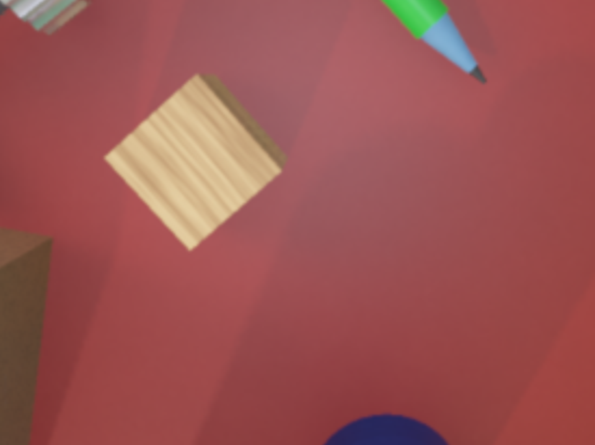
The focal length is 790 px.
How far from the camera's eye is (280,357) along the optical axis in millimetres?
249

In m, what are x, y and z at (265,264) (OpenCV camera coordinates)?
(-0.010, 0.013, 0.244)

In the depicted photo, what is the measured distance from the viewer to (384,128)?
23.5 cm

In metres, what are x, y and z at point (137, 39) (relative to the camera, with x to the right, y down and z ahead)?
(-0.047, -0.053, 0.233)

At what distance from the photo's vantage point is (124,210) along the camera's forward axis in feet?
0.80

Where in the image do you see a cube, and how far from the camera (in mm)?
(197, 158), 206 mm

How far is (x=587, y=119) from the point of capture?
232 mm

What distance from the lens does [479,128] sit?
234 mm

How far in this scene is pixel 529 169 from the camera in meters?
0.23

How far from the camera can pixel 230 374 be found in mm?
251

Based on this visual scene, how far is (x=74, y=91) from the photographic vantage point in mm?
237
